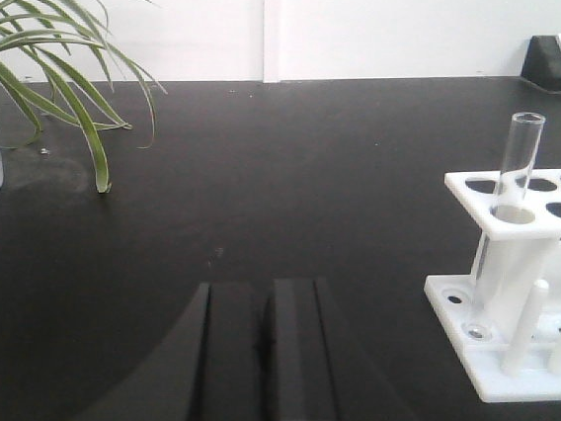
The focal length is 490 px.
The plant @ (54, 39) is how far from the camera?
42.6 centimetres
Can you tell if the black table @ (280, 177) is more than 90 centimetres away from the camera?
no
What's the distance from my viewpoint to the white rack @ (557, 229)?
27.8 centimetres
Need depth of pixel (402, 384) from the camera.
30.1 centimetres
distance the plant @ (54, 39) and the black table @ (280, 177)
25.3 centimetres
What's the depth to pixel (302, 134)?
62.5 centimetres
Which object, pixel (553, 372) or pixel (533, 102), has more distance to the camera?
pixel (533, 102)
Estimate, in the real 3D scene, the distance from pixel (402, 384) to the white rack @ (557, 229).
12.5 centimetres
